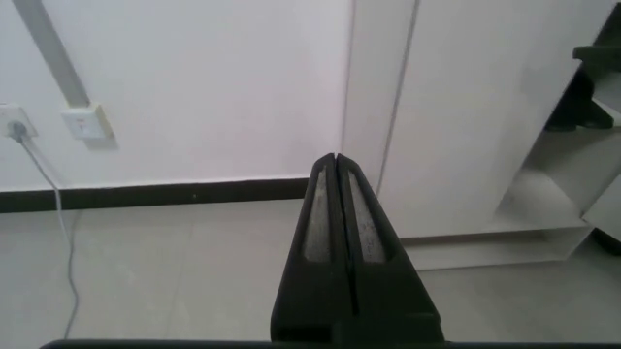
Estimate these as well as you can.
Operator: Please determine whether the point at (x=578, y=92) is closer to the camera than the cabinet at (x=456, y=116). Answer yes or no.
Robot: No.
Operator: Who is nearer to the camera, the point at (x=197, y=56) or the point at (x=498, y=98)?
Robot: point at (x=498, y=98)
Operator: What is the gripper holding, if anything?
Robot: Nothing
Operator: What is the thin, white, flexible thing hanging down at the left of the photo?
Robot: A power cord
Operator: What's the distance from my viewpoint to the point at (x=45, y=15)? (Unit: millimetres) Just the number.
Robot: 464
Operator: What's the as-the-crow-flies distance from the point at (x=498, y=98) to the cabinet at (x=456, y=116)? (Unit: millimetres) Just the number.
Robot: 53
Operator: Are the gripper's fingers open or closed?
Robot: The gripper is closed, or very nearly so.
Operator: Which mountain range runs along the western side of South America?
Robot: The Andes run along the western side of South America.
